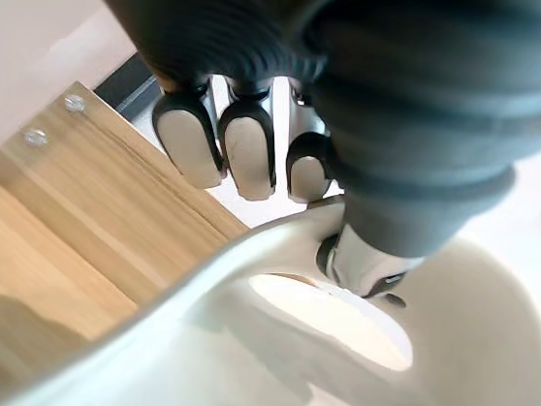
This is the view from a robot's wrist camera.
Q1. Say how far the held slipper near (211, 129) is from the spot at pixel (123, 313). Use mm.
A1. Held slipper not found.

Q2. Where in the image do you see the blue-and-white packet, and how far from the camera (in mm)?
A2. Blue-and-white packet not found.

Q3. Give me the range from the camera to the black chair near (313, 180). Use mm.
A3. Black chair not found.

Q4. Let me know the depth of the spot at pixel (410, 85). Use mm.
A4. 45 mm.

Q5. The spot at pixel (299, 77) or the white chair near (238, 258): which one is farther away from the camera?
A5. The white chair near (238, 258).

